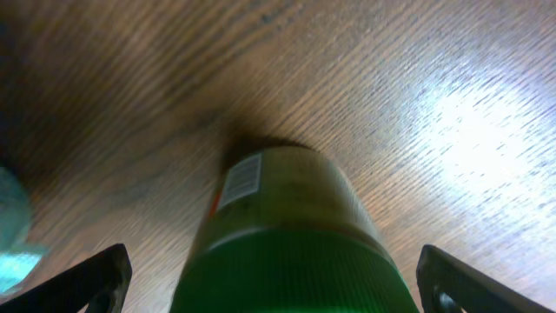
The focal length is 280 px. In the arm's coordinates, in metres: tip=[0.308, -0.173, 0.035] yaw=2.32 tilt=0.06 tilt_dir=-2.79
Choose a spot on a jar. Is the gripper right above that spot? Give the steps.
Jar: pixel (287, 226)
Going straight down, the gripper lands at: (273, 195)
Error right in the picture ≈ 0.002 m
Error up in the picture ≈ 0.027 m, after correcting for the viewing angle (in raw pixels, the point is below the landing spot)
Picture right, in the arm's axes = (cos(yaw), sin(yaw)) = (cos(2.32), sin(2.32)) = (-0.681, 0.732)
Picture up, in the arm's axes = (-sin(yaw), cos(yaw)) = (-0.732, -0.681)
Move = error right × picture right + error up × picture up = 0.002 × (-0.681, 0.732) + 0.027 × (-0.732, -0.681) = (-0.021, -0.017) m
Goal = tip + move = (0.308, -0.173) + (-0.021, -0.017) = (0.287, -0.190) m
Distance to move = √((-0.021)² + (-0.017)²) = 0.027 m
Lined up (within 0.02 m)? 0.027 ≥ 0.02, so no
